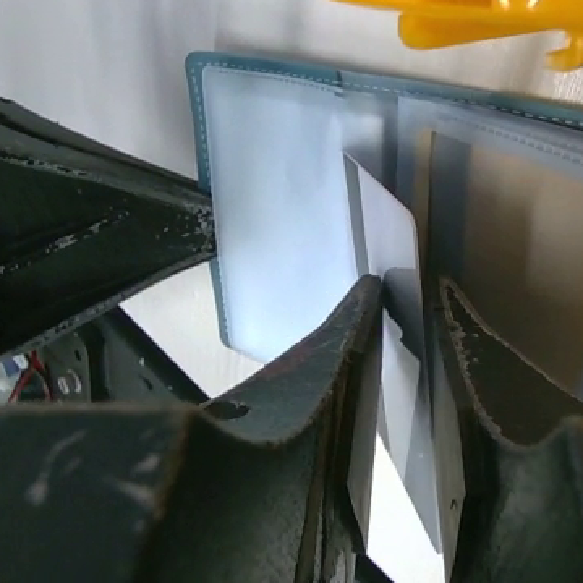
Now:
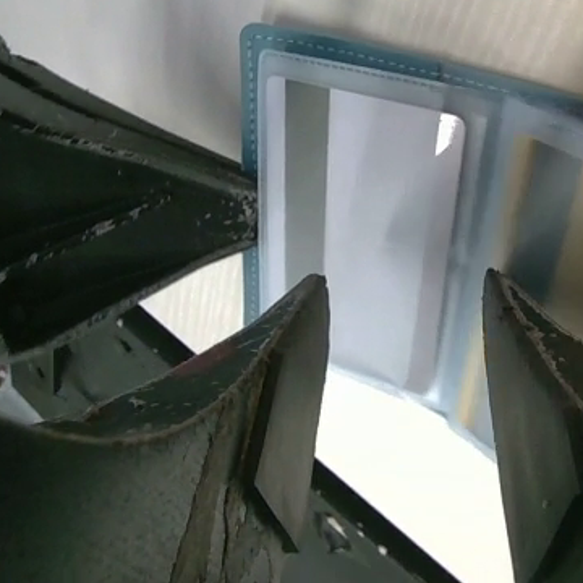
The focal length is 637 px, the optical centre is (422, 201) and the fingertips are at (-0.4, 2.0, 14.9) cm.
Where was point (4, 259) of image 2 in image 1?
out of view
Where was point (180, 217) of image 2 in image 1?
[140, 232]
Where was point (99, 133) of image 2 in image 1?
[57, 156]
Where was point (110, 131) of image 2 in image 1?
[69, 155]
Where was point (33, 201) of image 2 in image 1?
[4, 226]
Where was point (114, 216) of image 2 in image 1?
[75, 231]
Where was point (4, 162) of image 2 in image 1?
out of view
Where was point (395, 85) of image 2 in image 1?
[311, 96]
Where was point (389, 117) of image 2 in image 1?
[312, 126]
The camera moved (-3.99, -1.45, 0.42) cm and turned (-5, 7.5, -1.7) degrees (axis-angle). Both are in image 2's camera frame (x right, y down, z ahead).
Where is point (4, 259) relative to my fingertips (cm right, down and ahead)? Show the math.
In image 1: out of view, so can't triangulate
Depth ≈ 14.9 cm
Right of the camera = (x - centre x) · depth / focal length = (4 - 422) · 14.9 / 637 = -9.8 cm
Down from the camera = (y - centre y) · depth / focal length = (259 - 201) · 14.9 / 637 = 1.4 cm
Offset = (right, down, depth) - fingertips = (-9.8, 1.4, 14.9) - (-0.4, 2.0, 14.9) = (-9.4, -0.6, 0.0) cm
If I closed now, would that point be between the fingertips? no
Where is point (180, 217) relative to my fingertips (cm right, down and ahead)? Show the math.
In image 1: (140, 232)
Lens distortion: small
With the camera's turn undone = (140, 232) rotated by (5, -7.5, 1.7) degrees = (33, 166)
Shift in x = 33 - 180 = -147 px
Pixels from centre = 33 - 422 = -389 px
Depth = (focal length · move right - pixels from centre · move ahead) / shift = (637 · (-3.99) - (-389) · 0.42) / (-147) = (-2541.63 - (-163.38)) / (-147) = -2378.25 / (-147) = 16.2 cm
Right of the camera = (x - centre x) · depth / focal length = (180 - 422) · 16.2 / 637 = -6.2 cm
Down from the camera = (y - centre y) · depth / focal length = (217 - 201) · 16.2 / 637 = 0.4 cm
Offset = (right, down, depth) - fingertips = (-6.2, 0.4, 16.2) - (-0.4, 2.0, 14.9) = (-5.8, -1.6, 1.3) cm
If I closed now, would that point be between the fingertips? no
